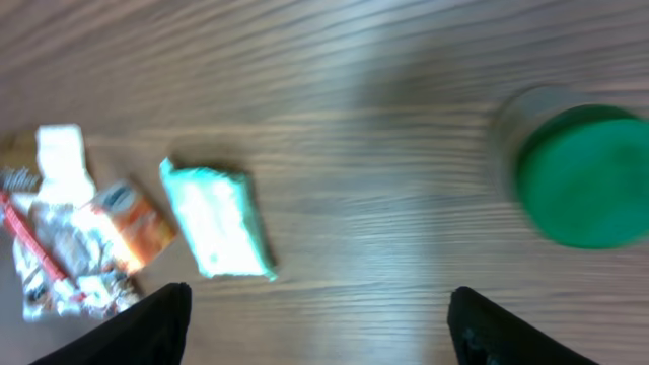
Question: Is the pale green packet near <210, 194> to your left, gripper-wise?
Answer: yes

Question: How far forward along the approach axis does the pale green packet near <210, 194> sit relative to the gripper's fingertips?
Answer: 16.8 centimeters or so.

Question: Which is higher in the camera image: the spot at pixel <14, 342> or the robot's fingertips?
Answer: In the camera image, the robot's fingertips appear higher than the spot at pixel <14, 342>.

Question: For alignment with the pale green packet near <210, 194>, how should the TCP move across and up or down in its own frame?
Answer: Go 9.2 centimeters to the left and 5.0 centimeters down.

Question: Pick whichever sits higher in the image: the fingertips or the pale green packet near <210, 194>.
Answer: The pale green packet near <210, 194> is higher in the image.

